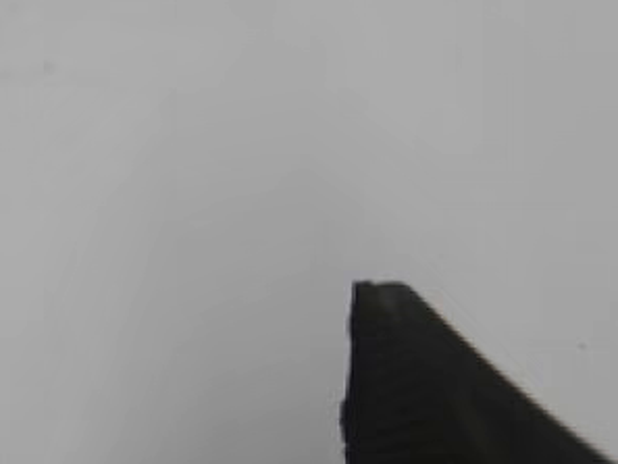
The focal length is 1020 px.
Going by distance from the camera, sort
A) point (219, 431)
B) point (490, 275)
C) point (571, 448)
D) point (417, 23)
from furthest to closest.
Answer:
point (417, 23)
point (490, 275)
point (219, 431)
point (571, 448)

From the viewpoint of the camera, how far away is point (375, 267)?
392 mm

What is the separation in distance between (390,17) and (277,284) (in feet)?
0.483

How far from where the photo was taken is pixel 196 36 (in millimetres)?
437

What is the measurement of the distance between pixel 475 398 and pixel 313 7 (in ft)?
1.244

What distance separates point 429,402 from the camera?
0.094 metres

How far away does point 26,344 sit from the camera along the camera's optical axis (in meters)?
0.353

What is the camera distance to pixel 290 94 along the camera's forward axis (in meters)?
0.428

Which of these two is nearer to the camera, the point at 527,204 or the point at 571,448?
the point at 571,448

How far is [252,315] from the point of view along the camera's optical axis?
1.225ft

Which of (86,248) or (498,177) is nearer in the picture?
(86,248)

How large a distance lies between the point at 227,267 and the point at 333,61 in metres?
0.114

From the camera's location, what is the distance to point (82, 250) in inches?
14.78

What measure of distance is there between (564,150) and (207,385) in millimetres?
182

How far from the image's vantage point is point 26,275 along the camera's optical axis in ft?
1.202

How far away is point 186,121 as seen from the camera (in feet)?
1.355

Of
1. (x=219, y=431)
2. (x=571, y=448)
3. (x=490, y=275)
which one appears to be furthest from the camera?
(x=490, y=275)

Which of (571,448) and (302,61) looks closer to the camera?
(571,448)

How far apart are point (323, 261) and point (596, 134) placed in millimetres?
135

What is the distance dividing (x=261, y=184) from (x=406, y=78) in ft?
0.282

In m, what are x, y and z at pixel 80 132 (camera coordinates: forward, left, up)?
(0.402, 0.092, 0.040)

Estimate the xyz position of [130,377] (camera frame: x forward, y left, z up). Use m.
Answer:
(0.353, 0.062, -0.050)

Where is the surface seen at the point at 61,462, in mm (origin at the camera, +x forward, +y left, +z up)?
(334, 81, -76)
